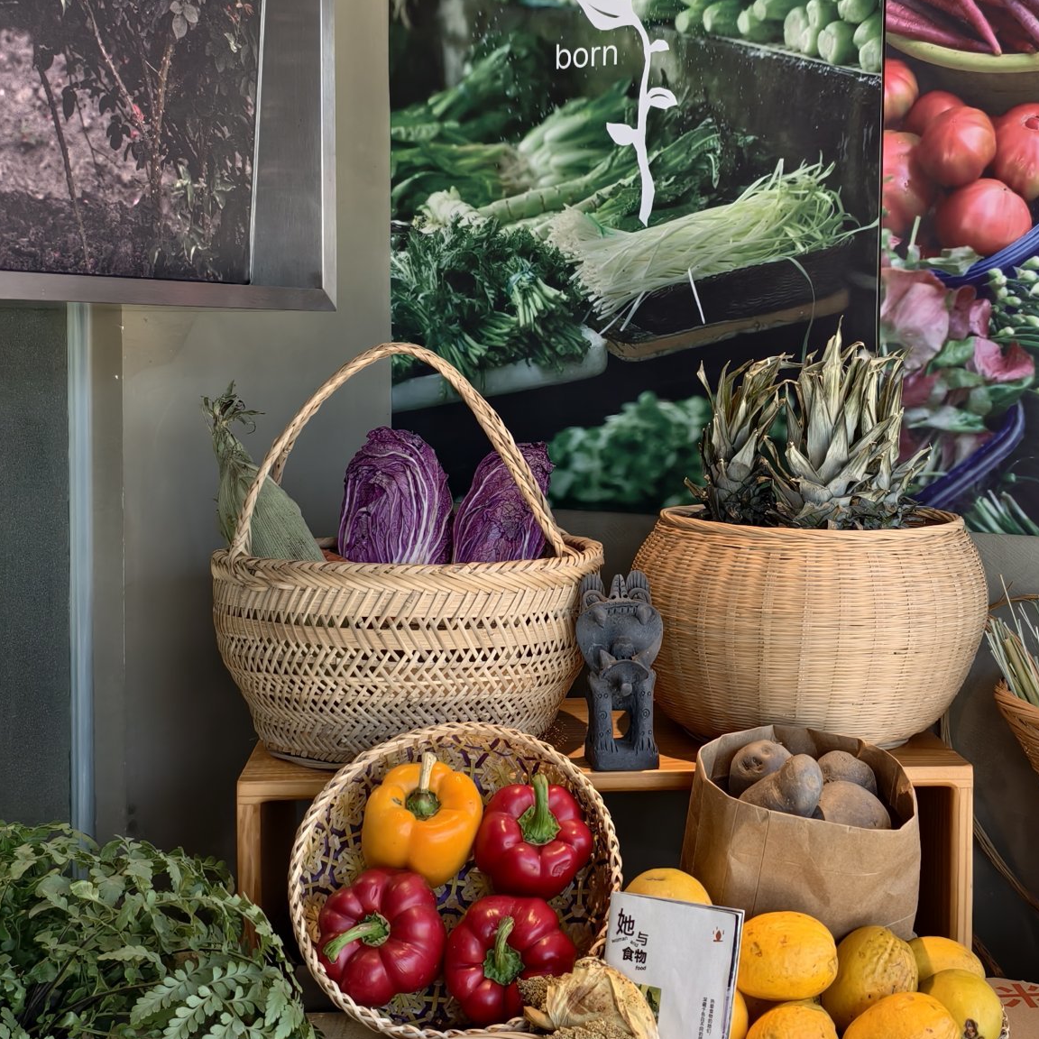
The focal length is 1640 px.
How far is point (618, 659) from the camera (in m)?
1.47
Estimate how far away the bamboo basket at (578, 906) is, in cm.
127.5
